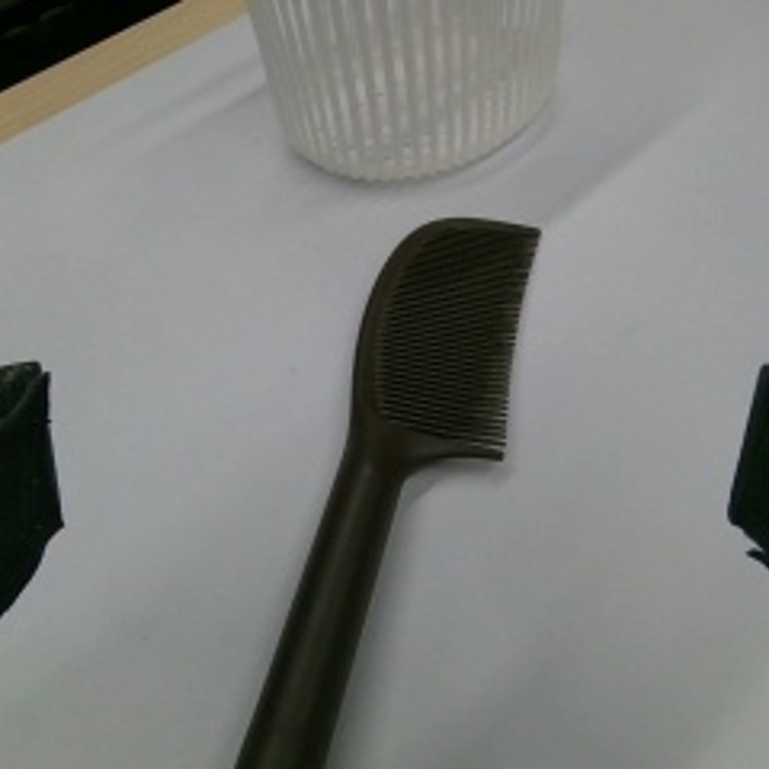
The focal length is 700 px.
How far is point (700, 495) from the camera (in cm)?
18.3
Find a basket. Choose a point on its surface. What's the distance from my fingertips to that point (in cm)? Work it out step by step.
Where the fingertips would meet: at (409, 424), depth ≈ 11.2 cm
Basket: at (405, 81), depth ≈ 24.9 cm
Ahead = object depth − fingertip depth = 24.9 − 11.2 = 13.7 cm
Right of the fingertips ≈ 1.2 cm
Down from the fingertips ≈ -11.5 cm
Total distance = √(ahead² + right² + down²) = √(13.7² + 1.2² + (-11.5)²) = 17.9 cm
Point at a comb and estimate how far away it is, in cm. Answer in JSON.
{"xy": [443, 344], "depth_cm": 22.3}
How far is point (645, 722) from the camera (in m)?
0.152
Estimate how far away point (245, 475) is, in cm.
20.5
